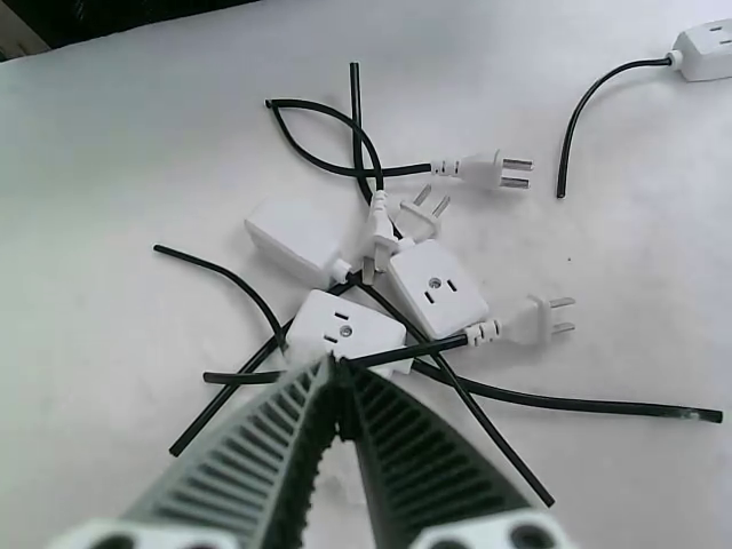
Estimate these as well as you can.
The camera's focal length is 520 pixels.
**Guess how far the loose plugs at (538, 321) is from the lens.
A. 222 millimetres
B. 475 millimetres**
A. 222 millimetres

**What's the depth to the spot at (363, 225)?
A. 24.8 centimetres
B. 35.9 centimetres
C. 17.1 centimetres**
A. 24.8 centimetres

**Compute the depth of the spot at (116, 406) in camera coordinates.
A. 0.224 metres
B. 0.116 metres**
A. 0.224 metres

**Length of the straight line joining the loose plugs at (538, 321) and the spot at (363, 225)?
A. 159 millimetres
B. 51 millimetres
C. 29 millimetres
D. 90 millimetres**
D. 90 millimetres

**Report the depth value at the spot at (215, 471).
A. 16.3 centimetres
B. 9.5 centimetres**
B. 9.5 centimetres

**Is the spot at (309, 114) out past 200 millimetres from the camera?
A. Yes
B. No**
A. Yes

